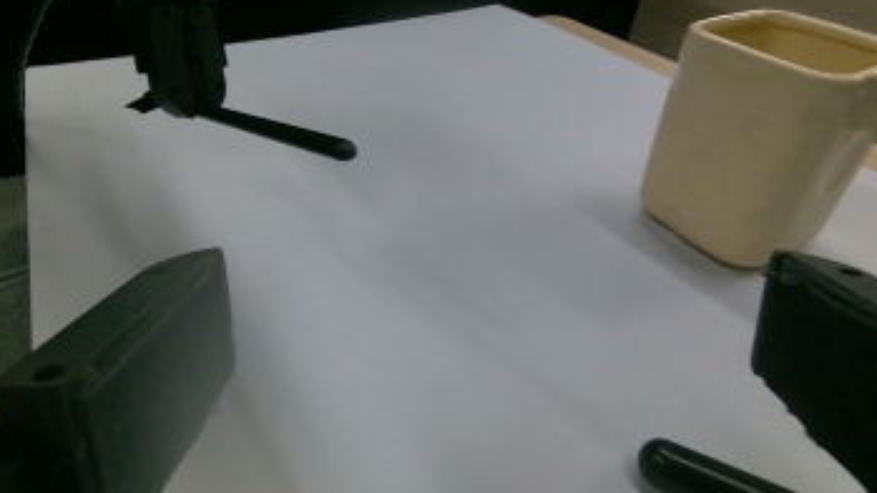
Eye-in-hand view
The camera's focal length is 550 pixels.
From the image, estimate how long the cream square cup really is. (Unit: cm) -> 13.7 cm
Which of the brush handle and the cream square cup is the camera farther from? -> The cream square cup
